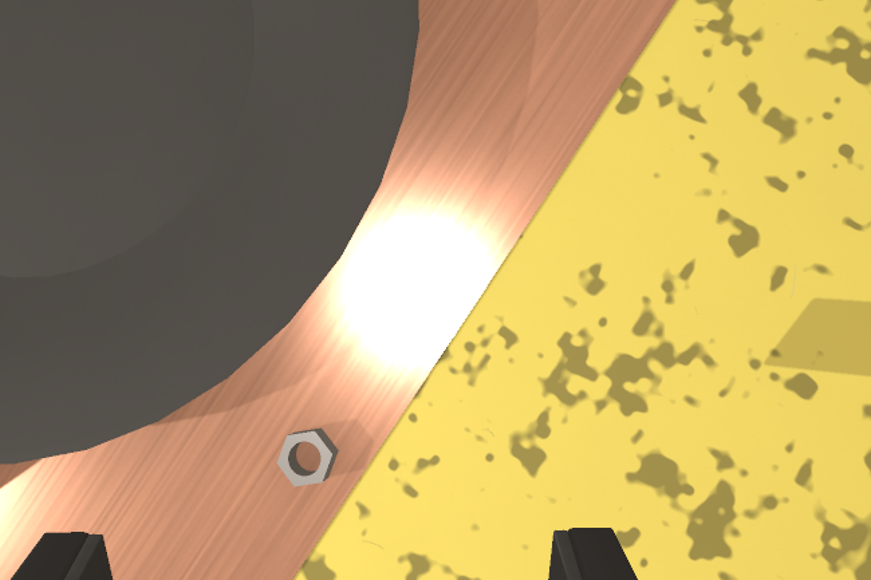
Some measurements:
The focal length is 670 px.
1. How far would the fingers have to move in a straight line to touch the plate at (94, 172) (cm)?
14.2
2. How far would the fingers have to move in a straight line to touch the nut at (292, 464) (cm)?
8.0
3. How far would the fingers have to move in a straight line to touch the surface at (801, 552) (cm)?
12.4
